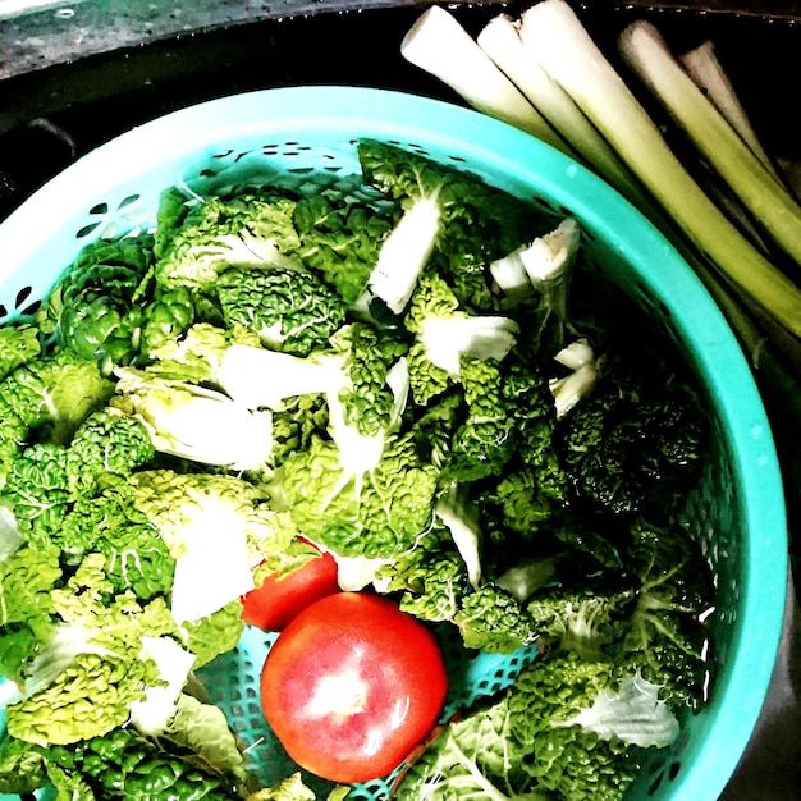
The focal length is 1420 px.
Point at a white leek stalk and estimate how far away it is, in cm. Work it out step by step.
Position in the image: (554, 104)
Opposite edges: (486, 24), (640, 201)
Span in the image = √((640 − 486)² + (201 − 24)²) = 235 px
Actual span ≈ 9.8 cm
Depth = focal length × actual span / span in the image = 1420 × 9.8 / 235 = 59.2 cm
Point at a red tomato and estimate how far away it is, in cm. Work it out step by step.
Position in the image: (353, 687)
Opposite edges: (307, 769), (397, 608)
Span in the image = √((397 − 307)² + (769 − 608)²) = 184 px
Actual span ≈ 7.6 cm
Depth = focal length × actual span / span in the image = 1420 × 7.6 / 184 = 58.7 cm
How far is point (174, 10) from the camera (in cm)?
63.0
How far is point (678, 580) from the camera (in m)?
0.55
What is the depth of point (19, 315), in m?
0.58
